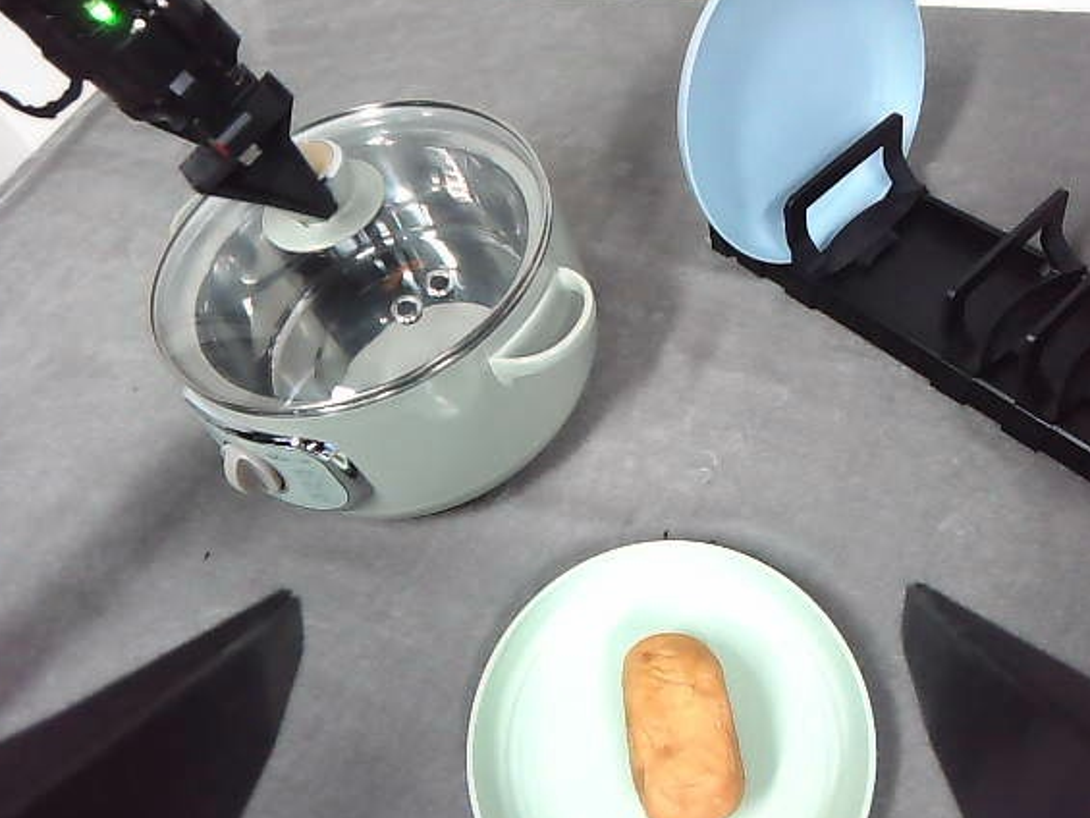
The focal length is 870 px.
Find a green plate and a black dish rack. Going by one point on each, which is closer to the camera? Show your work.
Green plate: at (554, 803), depth ~ 43.5 cm
Black dish rack: at (1069, 355), depth ~ 50.5 cm
Depths: 43.5 < 50.5
Answer: green plate
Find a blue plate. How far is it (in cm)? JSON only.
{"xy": [807, 51], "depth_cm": 55.4}
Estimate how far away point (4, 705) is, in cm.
53.5
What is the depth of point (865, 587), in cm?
47.3
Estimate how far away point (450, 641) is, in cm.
50.1
